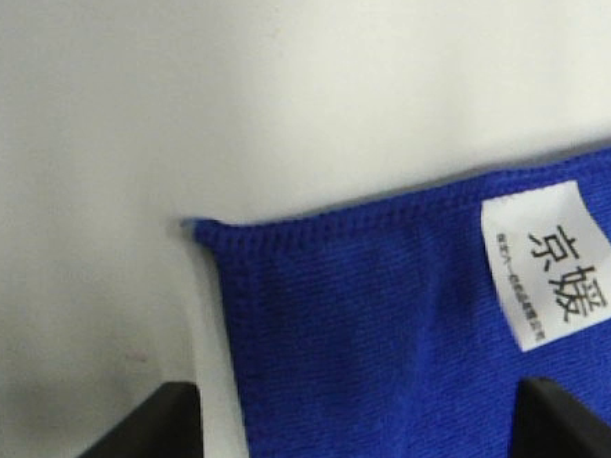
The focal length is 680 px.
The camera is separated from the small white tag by fourteen centimetres.
